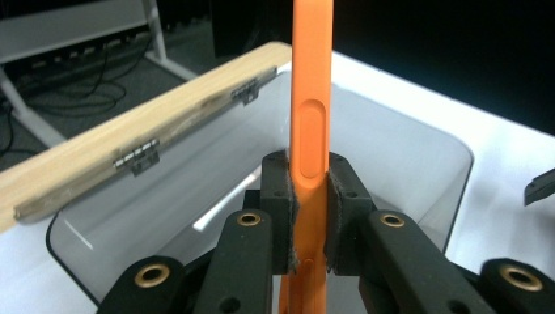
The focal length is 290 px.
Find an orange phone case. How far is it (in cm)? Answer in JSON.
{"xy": [303, 284], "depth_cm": 9.1}
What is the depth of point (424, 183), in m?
0.25
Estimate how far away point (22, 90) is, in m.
1.42
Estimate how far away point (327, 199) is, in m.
0.09
